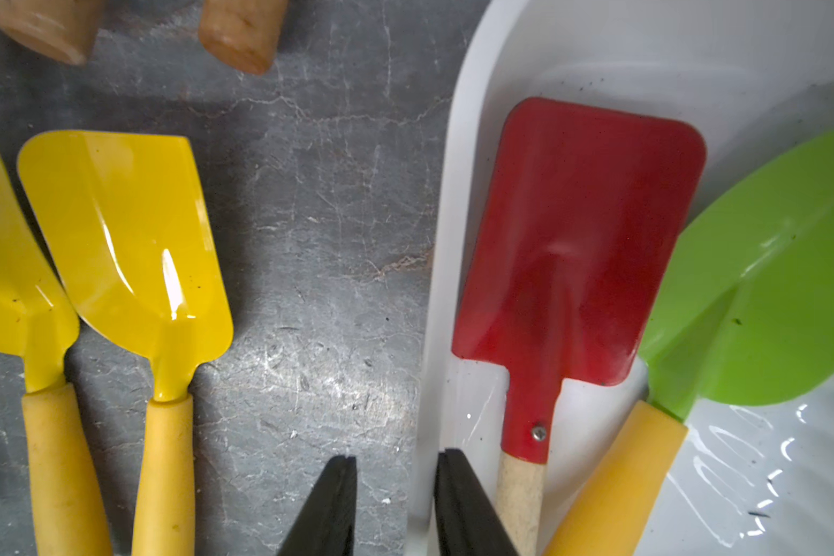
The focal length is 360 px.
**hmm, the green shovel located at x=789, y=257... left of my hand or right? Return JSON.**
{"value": "right"}

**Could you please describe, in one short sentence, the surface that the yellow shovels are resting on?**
They are resting on a dark grey surface with cracks and scuffs.

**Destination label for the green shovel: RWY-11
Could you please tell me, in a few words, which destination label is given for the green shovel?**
RWY-11

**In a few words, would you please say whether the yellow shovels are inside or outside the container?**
Outside the container

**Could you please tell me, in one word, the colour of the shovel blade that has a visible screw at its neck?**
Red

